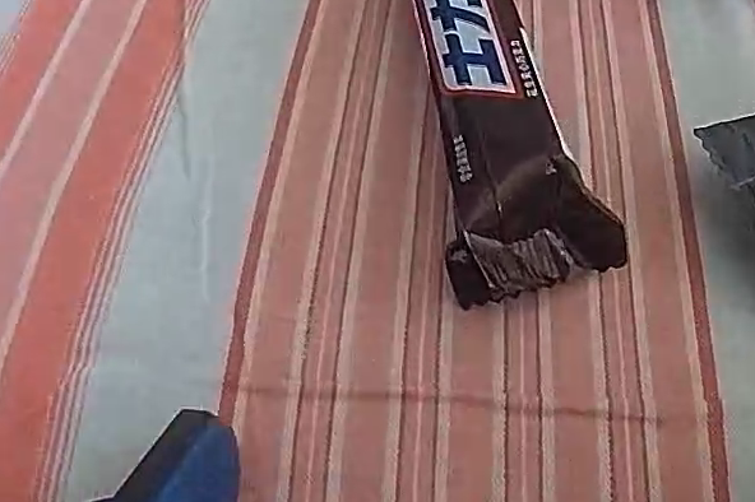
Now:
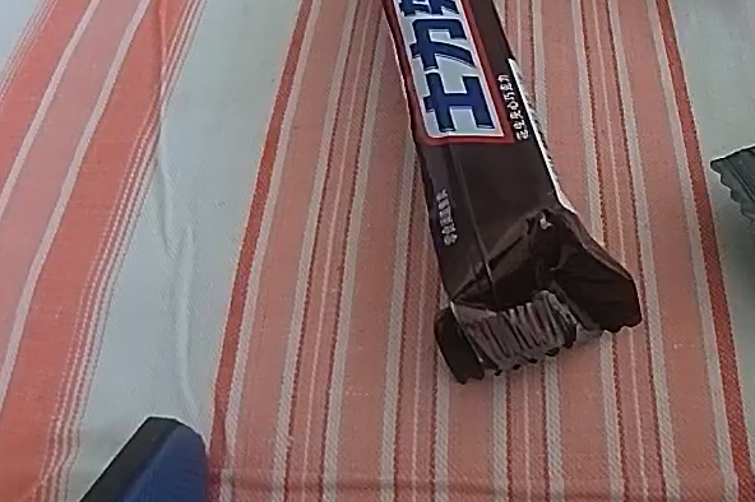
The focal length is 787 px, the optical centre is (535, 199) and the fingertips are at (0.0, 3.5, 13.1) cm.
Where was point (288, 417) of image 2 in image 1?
[304, 329]
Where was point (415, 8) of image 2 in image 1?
out of view
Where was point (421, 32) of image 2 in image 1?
out of view
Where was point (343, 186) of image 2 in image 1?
[360, 126]
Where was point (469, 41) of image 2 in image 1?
[485, 9]
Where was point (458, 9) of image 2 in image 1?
out of view
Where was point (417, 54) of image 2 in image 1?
[437, 16]
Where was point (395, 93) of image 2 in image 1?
[411, 48]
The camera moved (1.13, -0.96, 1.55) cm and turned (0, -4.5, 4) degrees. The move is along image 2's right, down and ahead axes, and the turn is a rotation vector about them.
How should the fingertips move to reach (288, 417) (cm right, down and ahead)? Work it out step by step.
Match in image 1: (304, 329)
Lens distortion: significant, but it mostly cancels in the depth
Without the rotation = (304, 329) rotated by (0, 4.5, -4) degrees = (379, 340)
Parallax in x = 379 - 288 = 91 px
Pixels from centre = 379 - 535 = -156 px
Depth = (focal length * move right - pixels from centre * move ahead) / parallax = (787 * 1.13 - (-156) * 1.55) / 91 = (889.31 - (-241.8)) / 91 = 1131.11 / 91 = 12.4 cm
Right of the camera ~ -4.1 cm
Down from the camera ~ 3.7 cm
Offset = (right, down, depth) - fingertips = (-4.1, 3.7, 12.4) - (0.0, 3.5, 13.1) = (-4.1, 0.2, -0.7) cm
Would the fingertips close on that exact spot? maybe
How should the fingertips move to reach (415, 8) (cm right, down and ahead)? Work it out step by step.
Match in image 1: out of view, so can't triangulate
Estimated depth ~ 14.4 cm
Right of the camera = (x - centre x) * depth / focal length = (415 - 535) * 14.4 / 787 = -2.2 cm
Down from the camera = (y - centre y) * depth / focal length = (8 - 199) * 14.4 / 787 = -3.5 cm
Offset = (right, down, depth) - fingertips = (-2.2, -3.5, 14.4) - (0.0, 3.5, 13.1) = (-2.2, -7.0, 1.3) cm
Would the fingertips close on that exact spot? no
